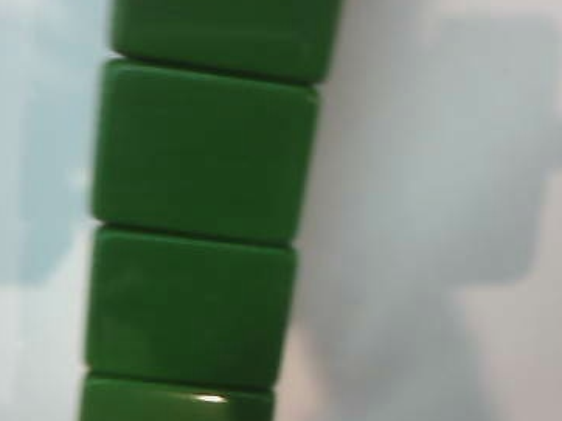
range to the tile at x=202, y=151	14.0 cm
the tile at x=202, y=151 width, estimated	4.2 cm
